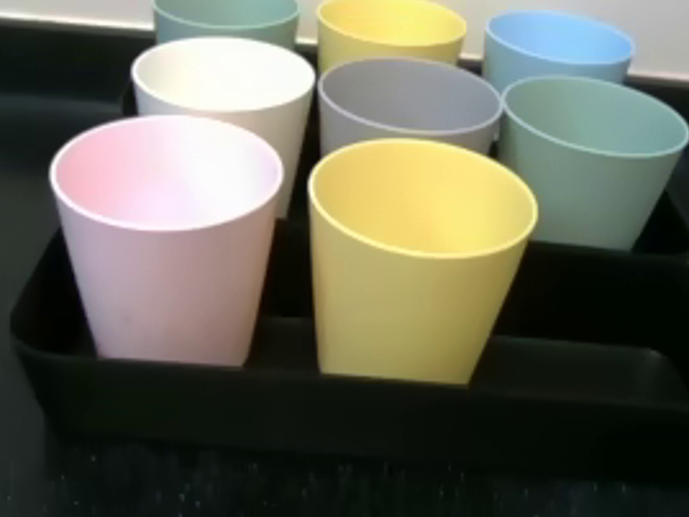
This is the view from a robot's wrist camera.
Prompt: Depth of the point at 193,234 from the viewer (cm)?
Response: roughly 25.3 cm

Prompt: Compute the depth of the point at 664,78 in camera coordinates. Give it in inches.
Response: roughly 19.4 in

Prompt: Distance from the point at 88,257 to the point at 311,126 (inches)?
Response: roughly 5.7 in

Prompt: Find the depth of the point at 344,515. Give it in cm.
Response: roughly 27.3 cm

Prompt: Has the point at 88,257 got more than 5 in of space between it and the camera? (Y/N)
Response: Y

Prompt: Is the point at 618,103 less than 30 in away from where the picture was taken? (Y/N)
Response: Y

